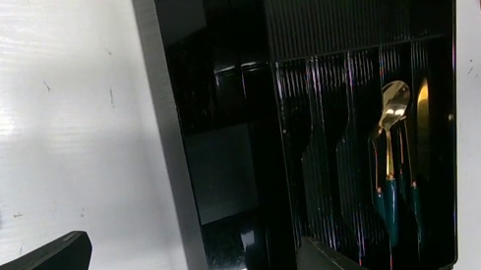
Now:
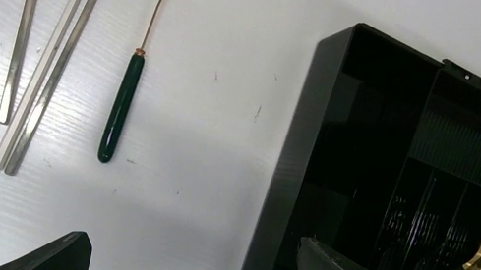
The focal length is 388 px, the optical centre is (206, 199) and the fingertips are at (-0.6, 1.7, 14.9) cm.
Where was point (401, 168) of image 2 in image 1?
[274, 79]
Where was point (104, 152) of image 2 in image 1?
out of view
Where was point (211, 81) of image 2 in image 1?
[46, 93]
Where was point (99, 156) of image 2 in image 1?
out of view
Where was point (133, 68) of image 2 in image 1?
out of view
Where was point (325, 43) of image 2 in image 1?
out of view
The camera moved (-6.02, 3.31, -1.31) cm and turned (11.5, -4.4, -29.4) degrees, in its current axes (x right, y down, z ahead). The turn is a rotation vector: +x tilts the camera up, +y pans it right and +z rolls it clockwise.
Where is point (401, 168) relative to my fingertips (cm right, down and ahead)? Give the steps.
Match in image 1: (274, 79)
Lens distortion: small
Corrected for the turn = (274, 79) rotated by (-11.5, 4.4, 29.4) degrees = (332, 211)
Disparity in x = 332 - 401 = -69 px
Pixels from centre = 332 - 206 = 126 px
Depth = (focal length · move right - pixels from centre · move ahead) / disparity = (388 · (-6.02) - 126 · (-1.31)) / (-69) = (-2335.76 - (-165.06)) / (-69) = -2170.7 / (-69) = 31.5 cm
Right of the camera ≈ 16.0 cm
Down from the camera ≈ -2.6 cm
From the fingertips = (right, down, depth) - fingertips = (16.0, -2.6, 31.5) - (-0.6, 1.7, 14.9) = (16.6, -4.3, 16.6) cm
Between the fingers? no
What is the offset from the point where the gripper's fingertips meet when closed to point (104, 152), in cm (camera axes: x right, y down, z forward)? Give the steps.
Match in image 1: out of view, so can't triangulate
Depth ≈ 28.9 cm
Right of the camera = (x - centre x) · depth / focal length = (104 - 206) · 28.9 / 388 = -7.6 cm
Down from the camera = (y - centre y) · depth / focal length = (152 - 199) · 28.9 / 388 = -3.5 cm
From the fingertips = (right, down, depth) - fingertips = (-7.6, -3.5, 28.9) - (-0.6, 1.7, 14.9) = (-7.0, -5.2, 14.0) cm
Between the fingers? no
